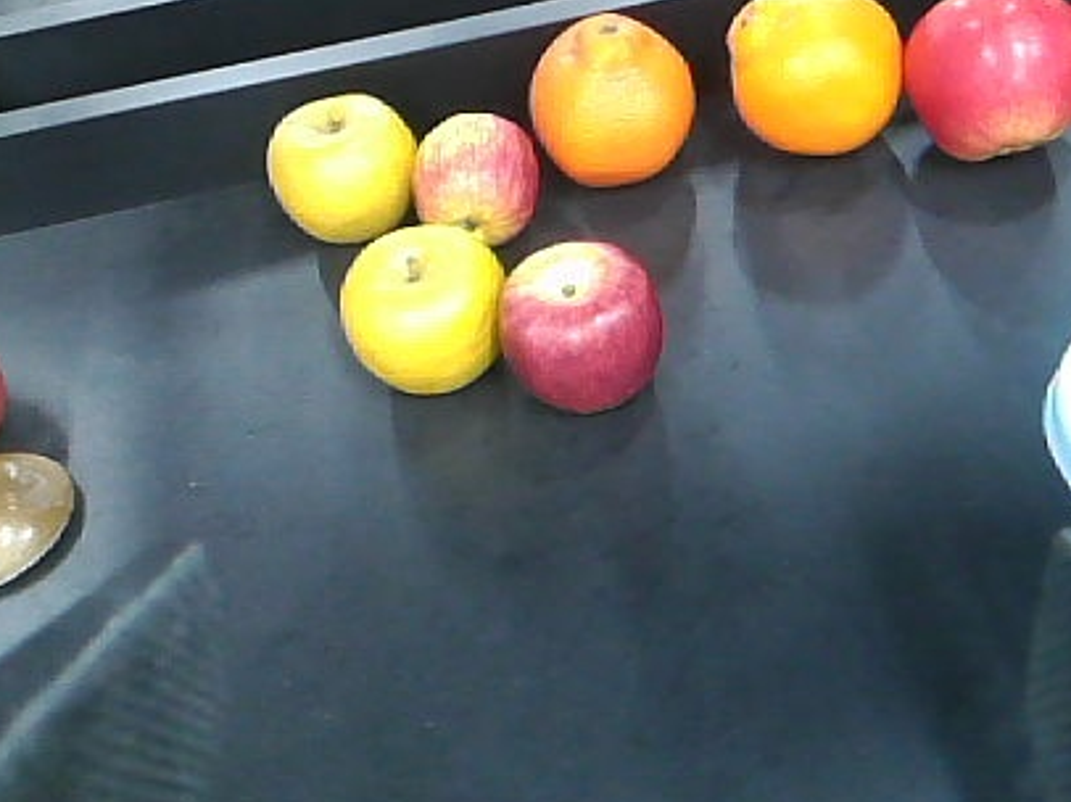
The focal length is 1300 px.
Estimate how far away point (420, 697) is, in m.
0.533
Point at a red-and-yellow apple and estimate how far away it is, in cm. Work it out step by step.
Position in the image: (478, 162)
Endpoints: (419, 154), (536, 193)
Size in pixels = √((536 - 419)² + (193 - 154)²) = 123 px
True size ≈ 6.5 cm
Distance from the camera = focal length × true size / size in pixels = 1300 × 6.5 / 123 = 68.7 cm
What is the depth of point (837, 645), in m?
0.527
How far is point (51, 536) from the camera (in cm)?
60.4
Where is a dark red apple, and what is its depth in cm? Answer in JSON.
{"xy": [998, 64], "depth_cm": 65.3}
